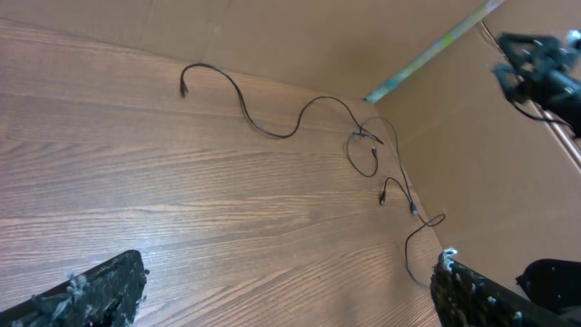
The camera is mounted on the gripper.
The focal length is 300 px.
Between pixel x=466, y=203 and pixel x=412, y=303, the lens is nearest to pixel x=412, y=303.
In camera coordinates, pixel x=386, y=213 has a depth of 91.0 cm.
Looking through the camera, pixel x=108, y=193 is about 48.8 cm away.
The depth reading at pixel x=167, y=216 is 52.6 cm.
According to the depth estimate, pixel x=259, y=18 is 69.3 cm from the camera.
